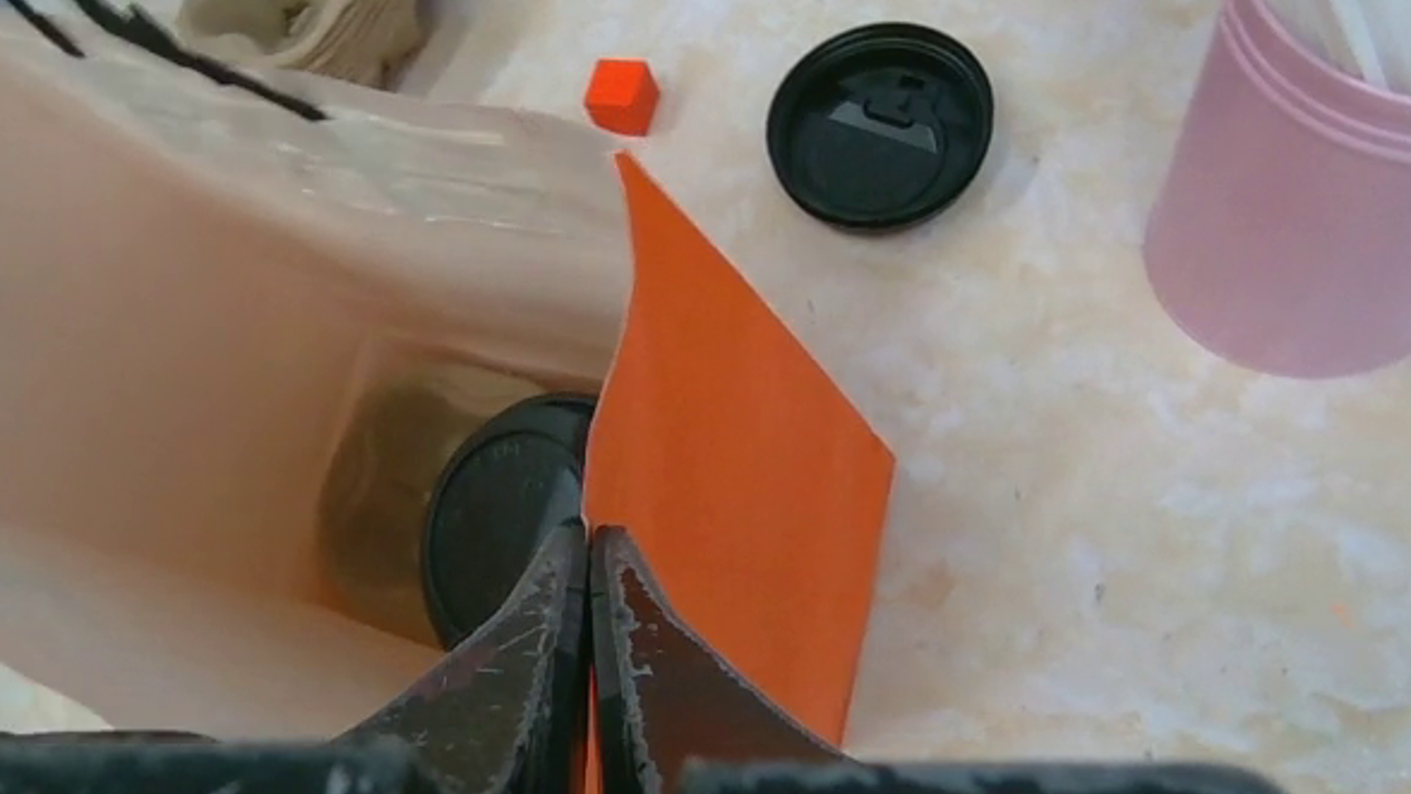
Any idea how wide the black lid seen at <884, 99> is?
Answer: ~9.2 centimetres.
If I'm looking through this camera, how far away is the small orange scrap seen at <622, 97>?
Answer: ~47.5 centimetres.
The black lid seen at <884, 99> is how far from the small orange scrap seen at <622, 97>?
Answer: ~11.7 centimetres.
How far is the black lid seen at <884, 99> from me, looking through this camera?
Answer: ~44.6 centimetres.
